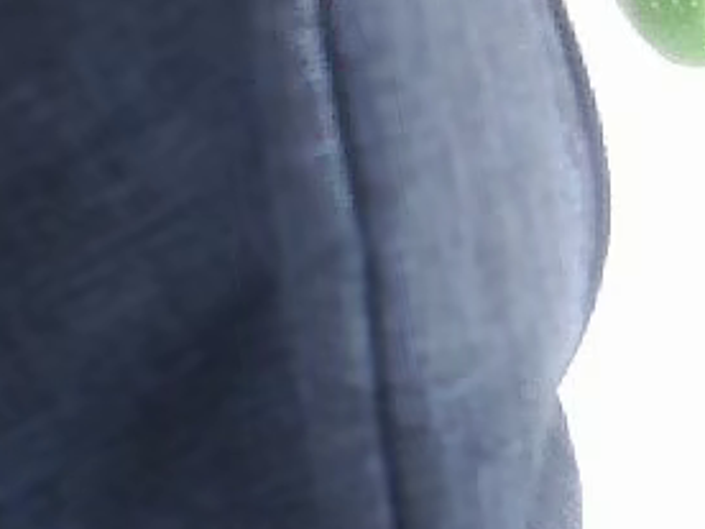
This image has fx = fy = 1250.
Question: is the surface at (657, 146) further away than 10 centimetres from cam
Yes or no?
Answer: yes

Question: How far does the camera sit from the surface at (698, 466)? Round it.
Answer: roughly 33 centimetres

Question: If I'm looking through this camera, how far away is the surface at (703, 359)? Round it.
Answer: roughly 33 centimetres

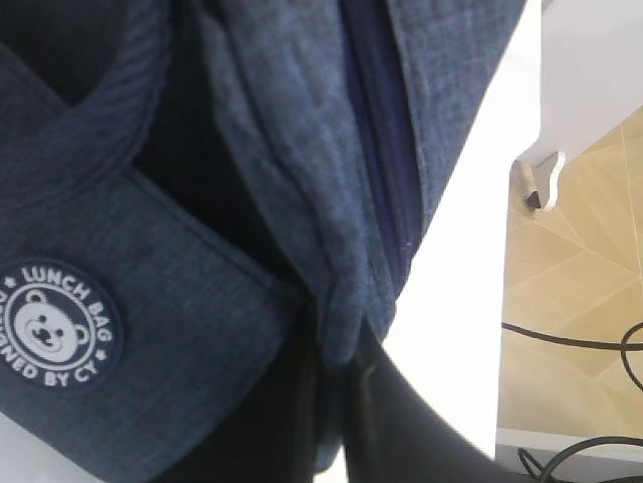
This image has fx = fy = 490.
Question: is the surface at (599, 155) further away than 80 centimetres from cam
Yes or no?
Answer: yes

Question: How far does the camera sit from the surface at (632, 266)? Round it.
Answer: roughly 180 centimetres

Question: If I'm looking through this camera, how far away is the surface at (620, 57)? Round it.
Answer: roughly 121 centimetres

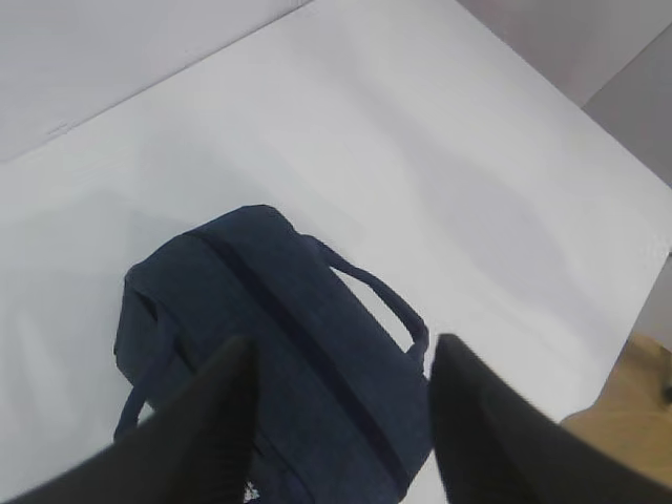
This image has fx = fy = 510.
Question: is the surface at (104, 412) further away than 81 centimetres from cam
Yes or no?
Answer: no

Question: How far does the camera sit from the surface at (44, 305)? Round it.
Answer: roughly 44 centimetres

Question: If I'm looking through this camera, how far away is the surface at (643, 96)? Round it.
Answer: roughly 112 centimetres

